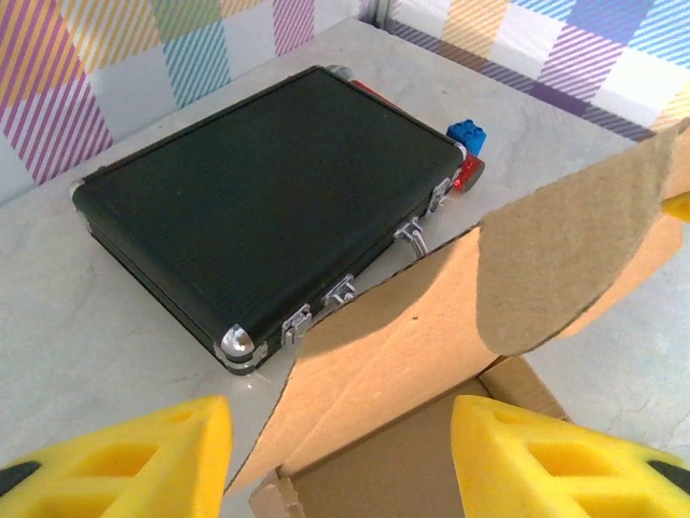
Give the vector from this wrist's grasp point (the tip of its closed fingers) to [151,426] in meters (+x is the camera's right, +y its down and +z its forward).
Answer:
(-0.035, -0.005, -0.017)

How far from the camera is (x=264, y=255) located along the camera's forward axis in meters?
0.307

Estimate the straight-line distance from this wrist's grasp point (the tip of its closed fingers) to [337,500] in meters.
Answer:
0.206

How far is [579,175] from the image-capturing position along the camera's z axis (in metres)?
0.080

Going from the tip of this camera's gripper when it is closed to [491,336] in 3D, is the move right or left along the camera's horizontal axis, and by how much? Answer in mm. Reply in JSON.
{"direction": "right", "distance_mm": 31}

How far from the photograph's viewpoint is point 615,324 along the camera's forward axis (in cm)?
38.3

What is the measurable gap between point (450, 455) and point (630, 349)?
0.205 meters

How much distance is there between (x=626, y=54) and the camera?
576 mm

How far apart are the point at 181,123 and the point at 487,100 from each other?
40.8 cm

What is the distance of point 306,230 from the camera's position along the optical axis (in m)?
0.326

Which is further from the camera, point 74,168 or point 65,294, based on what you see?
point 74,168

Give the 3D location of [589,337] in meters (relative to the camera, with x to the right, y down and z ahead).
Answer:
(0.221, 0.068, 0.371)

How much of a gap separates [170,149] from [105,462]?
0.338 meters

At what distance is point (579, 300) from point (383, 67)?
61.0cm

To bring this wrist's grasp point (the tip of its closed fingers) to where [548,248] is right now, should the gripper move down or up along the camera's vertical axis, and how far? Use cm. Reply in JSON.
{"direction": "up", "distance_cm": 3.7}

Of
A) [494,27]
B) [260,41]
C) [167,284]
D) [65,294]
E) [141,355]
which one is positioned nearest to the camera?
[167,284]

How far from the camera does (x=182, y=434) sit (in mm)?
73

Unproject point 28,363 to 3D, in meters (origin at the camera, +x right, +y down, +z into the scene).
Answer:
(-0.229, 0.076, 0.309)

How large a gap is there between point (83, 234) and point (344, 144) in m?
0.252

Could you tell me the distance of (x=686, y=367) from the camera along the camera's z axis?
1.192ft

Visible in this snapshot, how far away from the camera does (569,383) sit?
1.125 feet

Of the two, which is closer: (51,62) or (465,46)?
(51,62)

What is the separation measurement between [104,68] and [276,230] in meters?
0.260

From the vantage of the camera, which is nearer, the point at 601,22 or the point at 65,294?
the point at 65,294

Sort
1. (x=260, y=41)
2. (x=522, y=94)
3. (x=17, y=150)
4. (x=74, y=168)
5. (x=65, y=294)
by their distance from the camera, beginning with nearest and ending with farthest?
(x=65, y=294) → (x=17, y=150) → (x=74, y=168) → (x=260, y=41) → (x=522, y=94)

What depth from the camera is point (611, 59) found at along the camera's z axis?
0.590 m

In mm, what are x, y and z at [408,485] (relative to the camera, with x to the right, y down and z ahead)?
(45, 146, 274)
